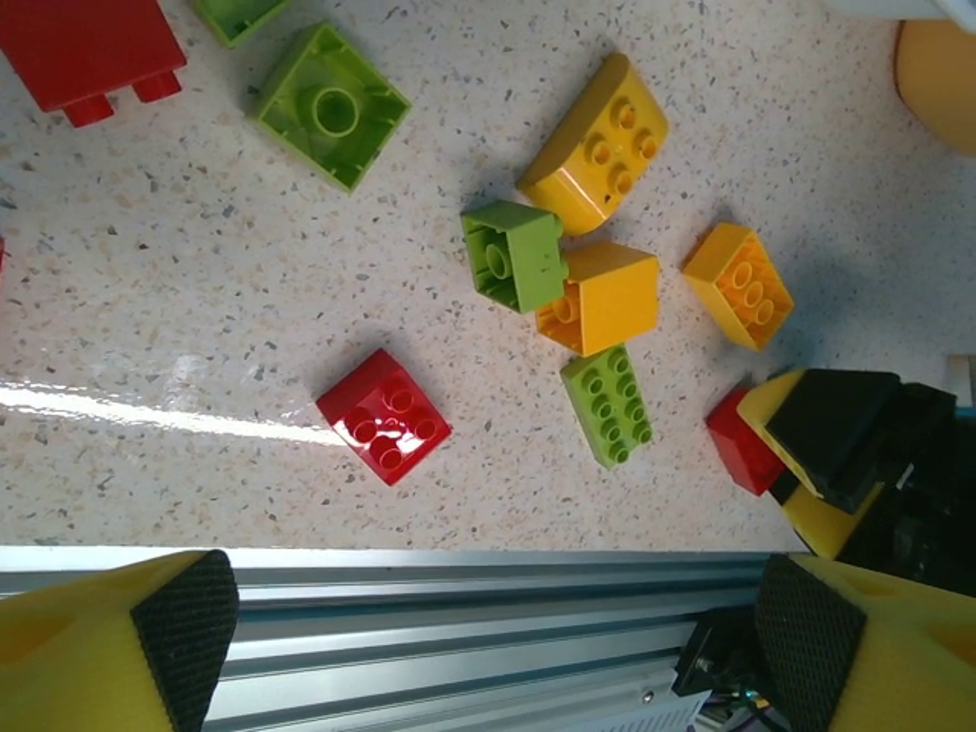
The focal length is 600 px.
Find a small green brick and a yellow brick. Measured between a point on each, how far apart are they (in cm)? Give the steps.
Small green brick: at (513, 237), depth ~ 19.4 cm
Yellow brick: at (604, 144), depth ~ 20.9 cm
Offset in the image plane ~ 4.9 cm
Depth offset = 20.9 - 19.4 = 1.5 cm
Straight-line distance = sqrt(offset in the image plane**2 + depth offset**2) = sqrt(4.9**2 + 1.5**2) = 5.1 cm
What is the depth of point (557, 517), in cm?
30.5
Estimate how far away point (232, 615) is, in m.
0.093
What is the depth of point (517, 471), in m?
0.278
